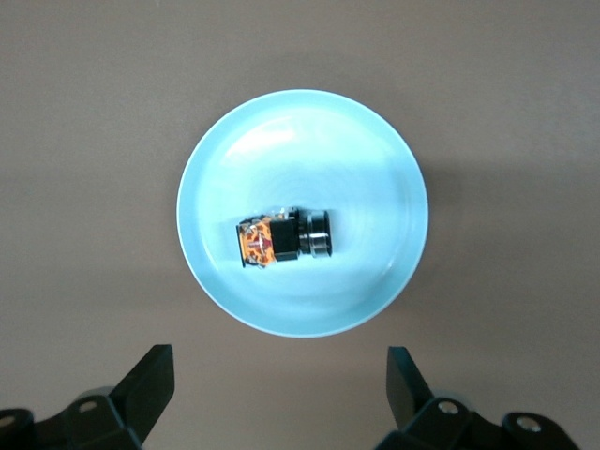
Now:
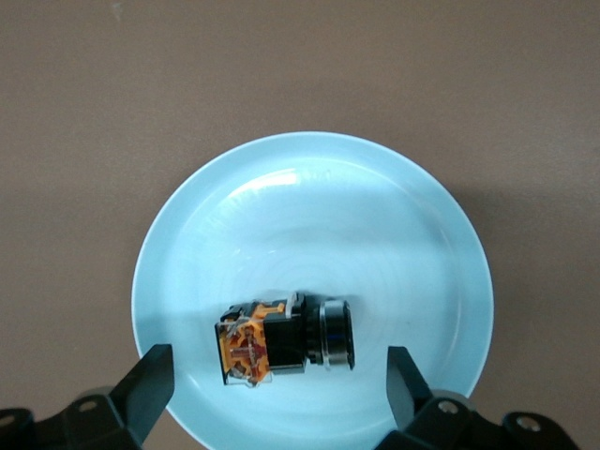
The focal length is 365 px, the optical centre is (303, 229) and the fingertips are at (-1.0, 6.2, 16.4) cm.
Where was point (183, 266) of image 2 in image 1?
[211, 190]
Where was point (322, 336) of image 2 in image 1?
[310, 233]
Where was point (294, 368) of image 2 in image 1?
[291, 255]
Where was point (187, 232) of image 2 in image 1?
[213, 164]
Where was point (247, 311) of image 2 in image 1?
[257, 218]
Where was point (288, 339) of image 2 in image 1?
[286, 234]
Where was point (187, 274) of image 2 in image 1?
[215, 195]
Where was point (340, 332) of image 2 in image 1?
[321, 231]
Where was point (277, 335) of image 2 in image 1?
[279, 232]
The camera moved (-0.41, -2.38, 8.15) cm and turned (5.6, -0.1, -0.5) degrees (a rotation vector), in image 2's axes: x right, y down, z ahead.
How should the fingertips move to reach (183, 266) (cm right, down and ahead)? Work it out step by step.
Match in image 1: (211, 190)
Lens distortion: small
Corrected for the turn = (211, 190) rotated by (-5.6, 0.1, 0.5) degrees = (212, 225)
Disparity in y = 225 - 266 = -41 px
Pixels from centre = 225 - 229 = -4 px
Depth = (focal length × move down - pixels from centre × move ahead) / disparity = (365 × (-2.38) - (-4) × 8.15) / (-41) = (-868.7 - (-32.6)) / (-41) = -836.1 / (-41) = 20.4 cm
Right of the camera = (x - centre x) × depth / focal length = (183 - 303) × 20.4 / 365 = -6.7 cm
Down from the camera = (y - centre y) × depth / focal length = (266 - 229) × 20.4 / 365 = 2.1 cm
From the fingertips = (right, down, depth) - fingertips = (-6.7, 2.1, 20.4) - (-1.0, 6.2, 16.4) = (-5.7, -4.1, 4.0) cm
Would the fingertips close on that exact spot? no
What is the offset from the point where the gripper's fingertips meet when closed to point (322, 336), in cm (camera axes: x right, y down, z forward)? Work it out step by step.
Match in image 1: (310, 233)
Lens distortion: small
Corrected for the turn = (310, 233) rotated by (-5.6, 0.1, 0.5) degrees = (310, 269)
Disparity in y = 269 - 336 = -67 px
Pixels from centre = 269 - 229 = 40 px
Depth = (focal length × move down - pixels from centre × move ahead) / disparity = (365 × (-2.38) - 40 × 8.15) / (-67) = (-868.7 - 326) / (-67) = -1194.7 / (-67) = 17.8 cm
Right of the camera = (x - centre x) × depth / focal length = (322 - 303) × 17.8 / 365 = 0.9 cm
Down from the camera = (y - centre y) × depth / focal length = (336 - 229) × 17.8 / 365 = 5.2 cm
From the fingertips = (right, down, depth) - fingertips = (0.9, 5.2, 17.8) - (-1.0, 6.2, 16.4) = (1.9, -1.0, 1.4) cm
Would the fingertips close on that exact spot? no
